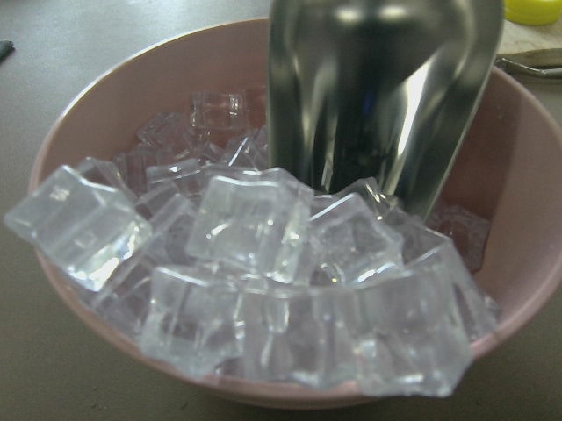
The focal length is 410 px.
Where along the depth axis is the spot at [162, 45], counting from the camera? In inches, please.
I'd say 8.4 in.
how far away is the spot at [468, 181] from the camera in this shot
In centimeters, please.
That's 21.3 cm.
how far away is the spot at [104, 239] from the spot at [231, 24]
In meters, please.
About 0.143 m, straight-line.
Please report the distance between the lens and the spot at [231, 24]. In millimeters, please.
224 mm or so.
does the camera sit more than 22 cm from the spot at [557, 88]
Yep.
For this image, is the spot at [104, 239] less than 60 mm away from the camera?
Nope.
